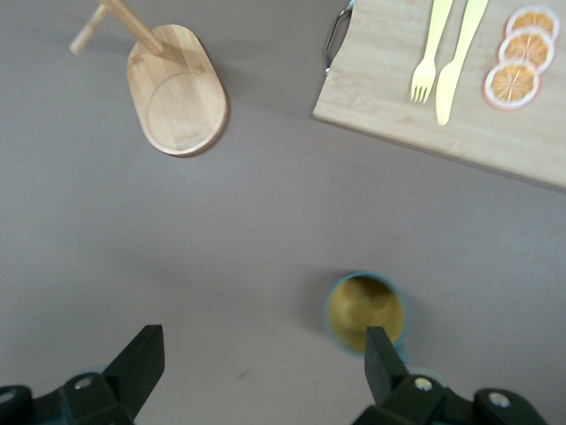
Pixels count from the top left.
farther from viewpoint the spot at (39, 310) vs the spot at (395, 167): the spot at (39, 310)
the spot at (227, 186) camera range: 489 millimetres
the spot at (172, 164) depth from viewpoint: 512 millimetres
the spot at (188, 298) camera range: 482 millimetres
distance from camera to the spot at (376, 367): 130 millimetres
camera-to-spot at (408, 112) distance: 431 millimetres
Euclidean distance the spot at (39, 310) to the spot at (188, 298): 256 millimetres
